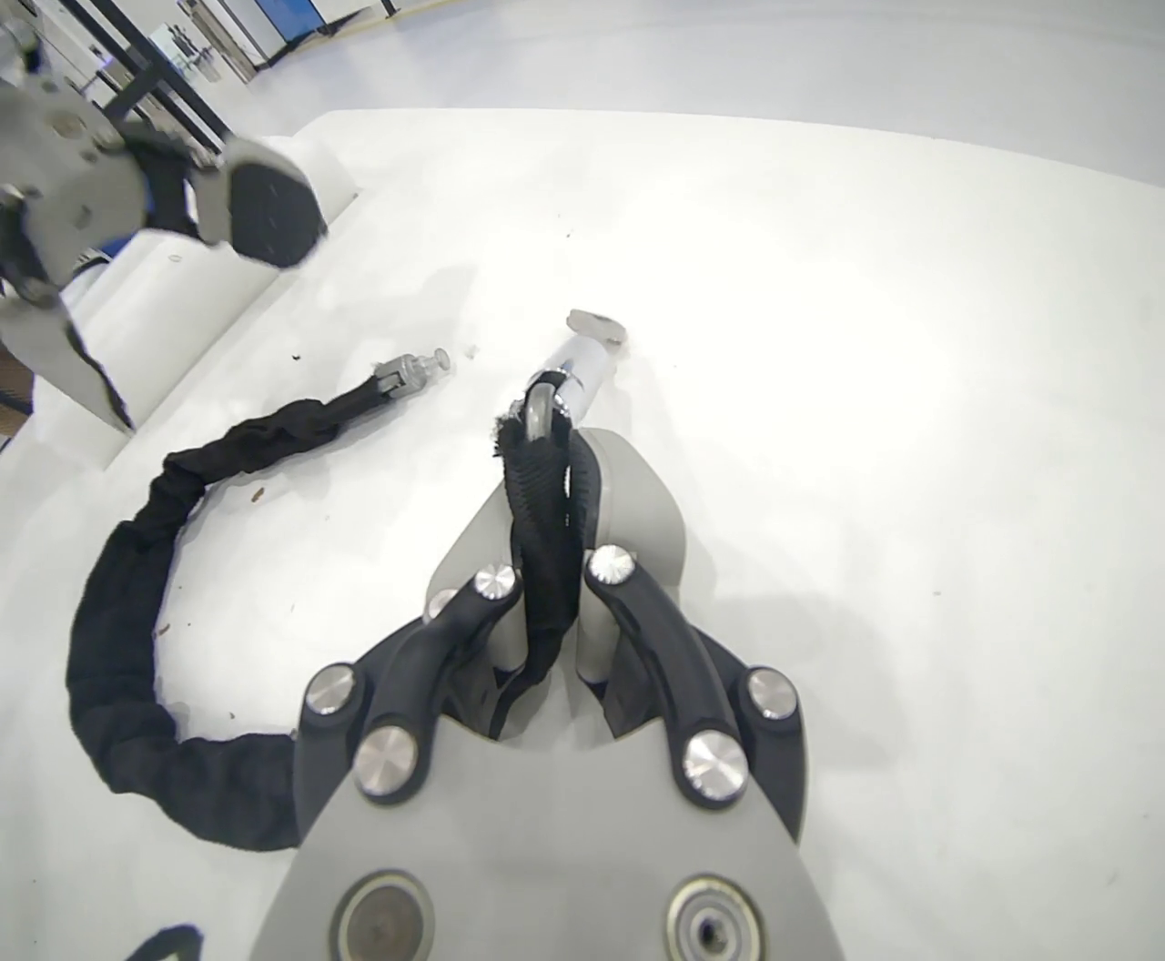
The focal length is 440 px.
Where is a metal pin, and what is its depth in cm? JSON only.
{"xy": [414, 369], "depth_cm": 21.0}
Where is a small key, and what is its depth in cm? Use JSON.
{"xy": [598, 322], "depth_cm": 18.1}
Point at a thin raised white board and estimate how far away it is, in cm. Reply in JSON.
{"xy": [182, 302], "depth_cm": 30.1}
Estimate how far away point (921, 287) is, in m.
0.14
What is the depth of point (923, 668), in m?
0.10
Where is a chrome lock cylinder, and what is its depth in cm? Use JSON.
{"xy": [582, 366], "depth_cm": 14.0}
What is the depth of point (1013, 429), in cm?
11.4
